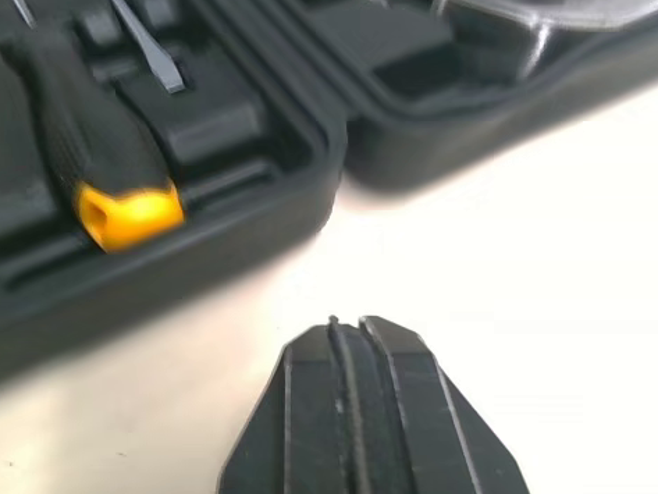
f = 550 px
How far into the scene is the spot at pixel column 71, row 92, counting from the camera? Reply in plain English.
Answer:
Maybe 154 mm.
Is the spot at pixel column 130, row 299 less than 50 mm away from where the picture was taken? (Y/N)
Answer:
N.
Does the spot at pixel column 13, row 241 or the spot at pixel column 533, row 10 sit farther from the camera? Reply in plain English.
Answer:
I'd go with the spot at pixel column 533, row 10.
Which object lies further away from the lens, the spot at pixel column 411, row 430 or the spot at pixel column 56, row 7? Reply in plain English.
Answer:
That would be the spot at pixel column 56, row 7.
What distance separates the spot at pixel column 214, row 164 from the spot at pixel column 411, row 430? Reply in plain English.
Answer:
approx 104 mm
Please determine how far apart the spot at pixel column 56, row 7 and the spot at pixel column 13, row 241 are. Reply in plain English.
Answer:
Roughly 90 mm.
